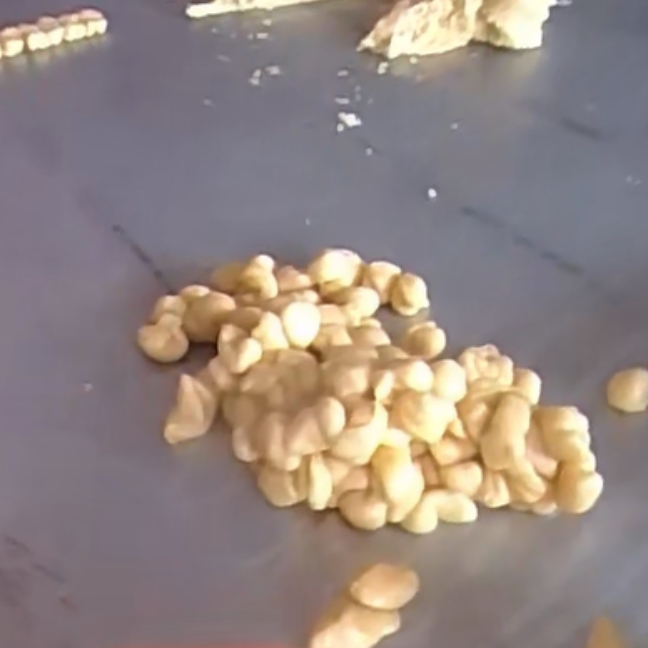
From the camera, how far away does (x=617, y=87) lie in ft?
2.439

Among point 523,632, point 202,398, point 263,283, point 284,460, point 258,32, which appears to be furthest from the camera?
point 258,32

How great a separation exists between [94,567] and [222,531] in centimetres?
5.1

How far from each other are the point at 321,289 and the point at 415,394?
0.419 ft

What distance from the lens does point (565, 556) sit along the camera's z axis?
35.7 cm

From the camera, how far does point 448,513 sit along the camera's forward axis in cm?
36.7

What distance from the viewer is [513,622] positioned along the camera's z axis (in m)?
0.332

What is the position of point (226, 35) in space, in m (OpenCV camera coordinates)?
(-0.089, -0.262, 0.855)

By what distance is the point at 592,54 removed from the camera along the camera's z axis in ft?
2.702

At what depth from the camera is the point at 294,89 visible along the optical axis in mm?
739

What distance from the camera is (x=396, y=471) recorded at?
35.6 cm

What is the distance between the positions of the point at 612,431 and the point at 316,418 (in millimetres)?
135

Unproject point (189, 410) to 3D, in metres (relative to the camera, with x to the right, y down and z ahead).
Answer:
(-0.059, 0.038, 0.410)

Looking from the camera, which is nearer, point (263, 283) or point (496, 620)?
point (496, 620)

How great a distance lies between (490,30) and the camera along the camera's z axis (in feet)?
2.449

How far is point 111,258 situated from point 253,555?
10.22 inches

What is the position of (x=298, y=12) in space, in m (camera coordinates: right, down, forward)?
(-0.025, -0.297, 0.893)

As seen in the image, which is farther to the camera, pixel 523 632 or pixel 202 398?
pixel 202 398

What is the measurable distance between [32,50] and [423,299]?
556 millimetres

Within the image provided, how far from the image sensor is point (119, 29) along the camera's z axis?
34.33 inches

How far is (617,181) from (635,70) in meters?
0.259

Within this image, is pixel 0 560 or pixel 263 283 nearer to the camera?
pixel 0 560

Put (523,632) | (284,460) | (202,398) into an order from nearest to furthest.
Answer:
(523,632), (284,460), (202,398)
